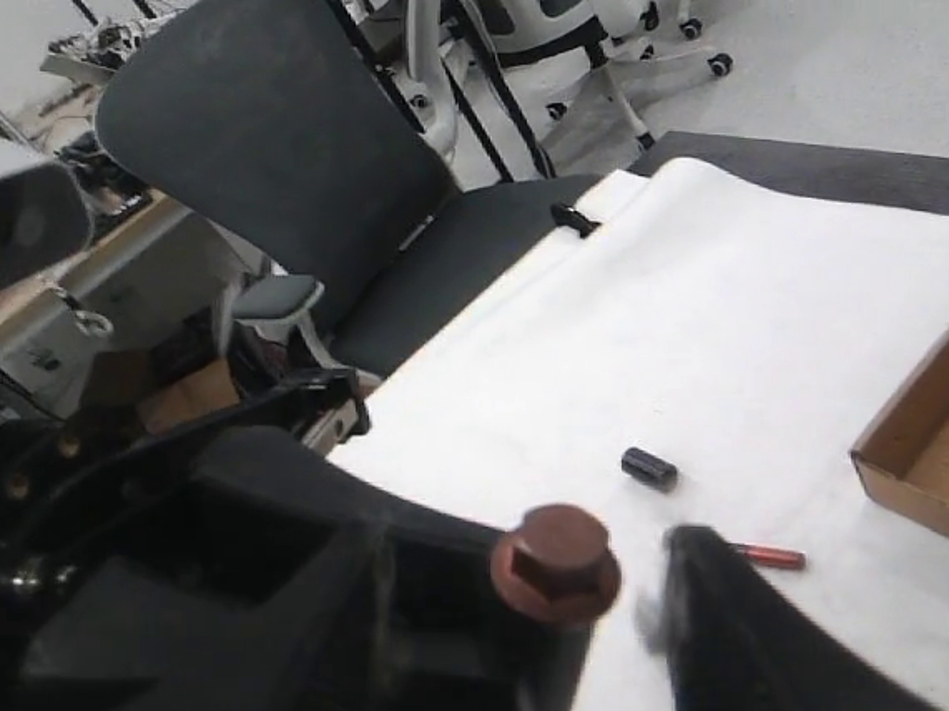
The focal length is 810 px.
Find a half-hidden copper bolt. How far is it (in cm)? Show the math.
Pixel: (555, 572)
Edges: (519, 529), (604, 613)
Apparent size = sqrt((604 - 519)^2 + (613 - 529)^2) = 120 px
True size ≈ 1.8 cm
Distance from the camera = focal length * true size / apparent size = 810 * 1.8 / 120 = 12.2 cm
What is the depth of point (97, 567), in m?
0.138
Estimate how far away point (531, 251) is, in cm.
77.2
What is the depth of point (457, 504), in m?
0.570
